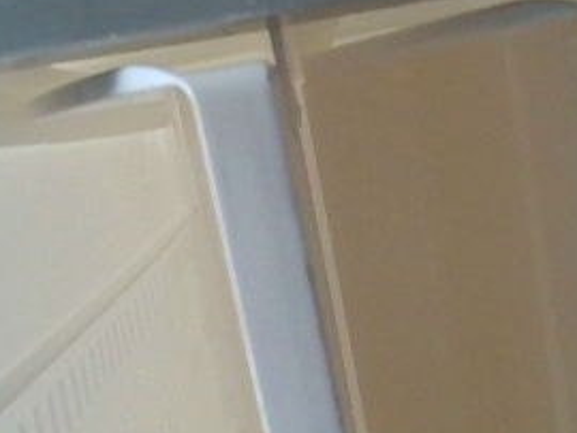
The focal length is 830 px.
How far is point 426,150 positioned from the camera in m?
0.146

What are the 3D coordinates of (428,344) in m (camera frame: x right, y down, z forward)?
(0.027, 0.024, 0.155)

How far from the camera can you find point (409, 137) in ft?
0.475

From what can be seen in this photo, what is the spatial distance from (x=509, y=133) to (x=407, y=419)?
5.7cm

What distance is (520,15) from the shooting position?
14.0 centimetres

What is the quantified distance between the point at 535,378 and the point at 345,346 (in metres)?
0.045

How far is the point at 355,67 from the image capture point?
14.0cm

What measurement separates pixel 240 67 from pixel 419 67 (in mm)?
34

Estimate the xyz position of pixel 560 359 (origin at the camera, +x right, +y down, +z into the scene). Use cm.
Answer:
(5.3, 2.8, 15.5)

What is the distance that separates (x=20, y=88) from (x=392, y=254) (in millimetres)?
74

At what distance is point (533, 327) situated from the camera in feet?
0.507

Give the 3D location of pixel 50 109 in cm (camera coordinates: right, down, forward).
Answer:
(-4.4, -2.0, 16.1)

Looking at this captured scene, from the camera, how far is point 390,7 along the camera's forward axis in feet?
0.438

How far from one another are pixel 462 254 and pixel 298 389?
0.139 ft

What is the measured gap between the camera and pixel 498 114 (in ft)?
0.475

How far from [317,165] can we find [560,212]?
0.047 m

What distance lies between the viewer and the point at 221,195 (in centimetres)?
12.6

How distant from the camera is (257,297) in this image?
12.8cm
